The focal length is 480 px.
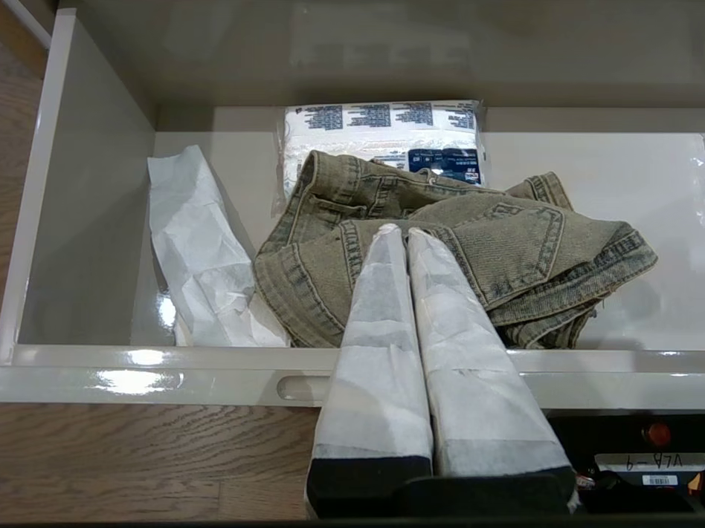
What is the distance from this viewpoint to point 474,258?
0.320m

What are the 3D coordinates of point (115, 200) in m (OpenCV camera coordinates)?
(-0.209, -0.056, 0.433)

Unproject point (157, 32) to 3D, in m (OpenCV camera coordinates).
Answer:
(-0.159, -0.190, 0.401)

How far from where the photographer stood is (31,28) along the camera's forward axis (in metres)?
0.381

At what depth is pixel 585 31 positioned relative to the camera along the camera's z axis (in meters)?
0.394

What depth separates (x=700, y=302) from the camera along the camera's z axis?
0.456m

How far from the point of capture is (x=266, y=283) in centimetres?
36.1

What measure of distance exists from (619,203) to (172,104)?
0.469 metres

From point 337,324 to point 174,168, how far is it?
255 millimetres

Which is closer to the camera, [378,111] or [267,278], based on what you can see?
[267,278]

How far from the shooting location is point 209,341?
1.256ft

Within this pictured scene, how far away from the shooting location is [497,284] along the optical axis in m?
0.316

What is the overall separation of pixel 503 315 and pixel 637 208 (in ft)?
0.823

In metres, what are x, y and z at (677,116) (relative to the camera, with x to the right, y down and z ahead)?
(0.344, -0.156, 0.505)

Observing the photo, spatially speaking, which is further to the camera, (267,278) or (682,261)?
(682,261)

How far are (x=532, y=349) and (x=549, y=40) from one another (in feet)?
0.869

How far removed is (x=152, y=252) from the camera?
0.471 metres

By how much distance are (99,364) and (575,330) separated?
32.1 centimetres

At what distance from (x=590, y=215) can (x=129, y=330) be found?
0.460 meters

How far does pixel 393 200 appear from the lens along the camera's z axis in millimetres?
435
